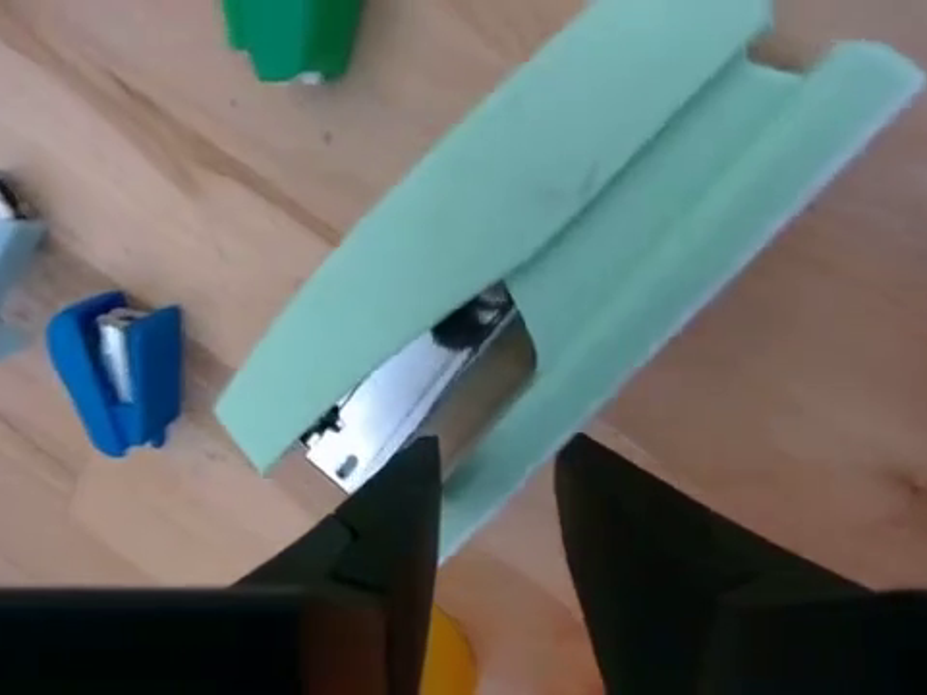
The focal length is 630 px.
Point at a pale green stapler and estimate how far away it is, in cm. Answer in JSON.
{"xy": [622, 174], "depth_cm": 8.9}
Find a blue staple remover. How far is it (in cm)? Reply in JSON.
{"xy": [112, 344], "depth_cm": 14.9}
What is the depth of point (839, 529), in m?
0.126
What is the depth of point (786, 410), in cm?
12.0
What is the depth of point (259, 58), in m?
0.115
